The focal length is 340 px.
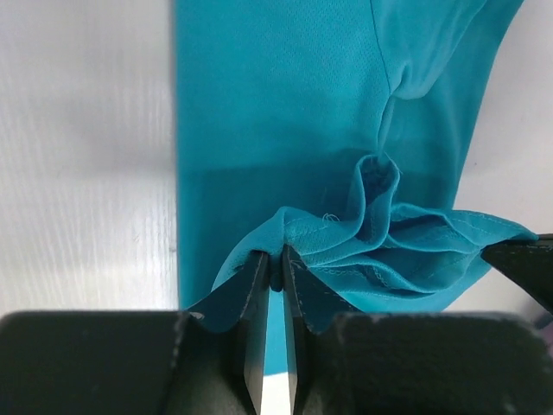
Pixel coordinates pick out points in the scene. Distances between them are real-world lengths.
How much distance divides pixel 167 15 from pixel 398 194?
174 millimetres

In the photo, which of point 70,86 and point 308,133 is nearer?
point 70,86

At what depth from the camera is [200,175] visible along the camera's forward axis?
18.6cm

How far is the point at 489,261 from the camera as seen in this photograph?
20.4 cm

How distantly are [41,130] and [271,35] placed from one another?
4.67 inches

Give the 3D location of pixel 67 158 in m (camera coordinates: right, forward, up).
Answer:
(-0.102, 0.164, 0.026)

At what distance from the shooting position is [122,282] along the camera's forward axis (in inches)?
7.77

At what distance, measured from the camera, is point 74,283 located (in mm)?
189

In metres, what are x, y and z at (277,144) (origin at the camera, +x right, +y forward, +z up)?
(0.000, 0.194, 0.039)

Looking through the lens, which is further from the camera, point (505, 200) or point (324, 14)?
point (505, 200)

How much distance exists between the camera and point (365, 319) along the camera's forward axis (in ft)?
0.119

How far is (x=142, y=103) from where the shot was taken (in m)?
0.166

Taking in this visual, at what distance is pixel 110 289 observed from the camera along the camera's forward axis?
19.7cm

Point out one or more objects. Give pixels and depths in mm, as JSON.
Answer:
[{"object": "pinched hem", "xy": [302, 242], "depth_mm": 153}]

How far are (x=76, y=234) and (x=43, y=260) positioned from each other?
22mm

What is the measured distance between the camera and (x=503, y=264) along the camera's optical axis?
0.651ft

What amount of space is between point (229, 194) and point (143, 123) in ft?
0.192
